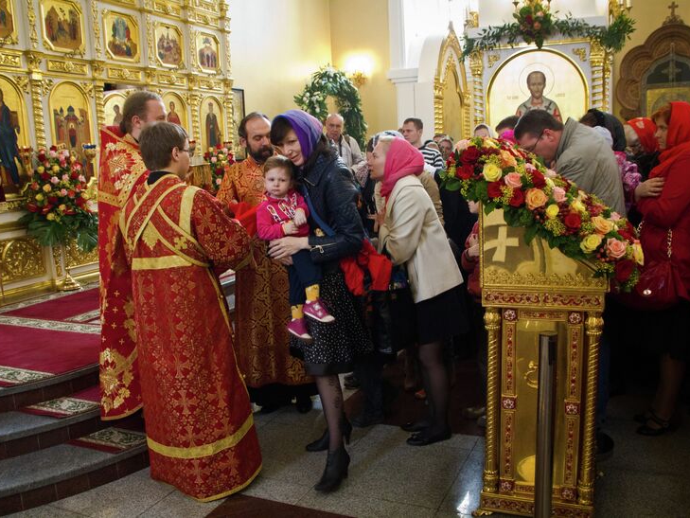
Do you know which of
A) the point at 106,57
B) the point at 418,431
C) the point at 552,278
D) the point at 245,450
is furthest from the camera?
the point at 106,57

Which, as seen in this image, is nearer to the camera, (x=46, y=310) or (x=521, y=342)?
(x=521, y=342)

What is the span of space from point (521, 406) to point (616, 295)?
127 cm

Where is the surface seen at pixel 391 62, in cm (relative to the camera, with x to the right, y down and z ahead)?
(99, -420, 1396)

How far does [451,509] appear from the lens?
10.4 ft

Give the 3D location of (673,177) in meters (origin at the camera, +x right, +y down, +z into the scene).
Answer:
(1.79, -0.44, 3.58)

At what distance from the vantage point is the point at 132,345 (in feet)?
12.8

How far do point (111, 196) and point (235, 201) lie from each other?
2.61 ft

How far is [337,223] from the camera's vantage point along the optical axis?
3.25 m

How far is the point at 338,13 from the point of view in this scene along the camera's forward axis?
14.3 meters

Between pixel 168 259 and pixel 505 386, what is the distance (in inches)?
68.1

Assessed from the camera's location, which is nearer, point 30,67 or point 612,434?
point 612,434

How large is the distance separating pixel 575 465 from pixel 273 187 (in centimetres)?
193

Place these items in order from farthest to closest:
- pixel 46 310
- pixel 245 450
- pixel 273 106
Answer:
pixel 273 106, pixel 46 310, pixel 245 450

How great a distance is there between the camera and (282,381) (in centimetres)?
438

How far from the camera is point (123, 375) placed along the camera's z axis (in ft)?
12.8

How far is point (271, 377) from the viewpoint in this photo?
4.34 m

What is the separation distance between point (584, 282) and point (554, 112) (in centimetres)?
817

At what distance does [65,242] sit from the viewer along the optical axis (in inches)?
276

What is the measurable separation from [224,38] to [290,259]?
7.56 meters

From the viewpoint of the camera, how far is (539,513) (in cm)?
237

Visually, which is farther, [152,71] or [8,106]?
[152,71]

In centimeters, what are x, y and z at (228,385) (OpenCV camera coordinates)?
(-59, 65, 332)
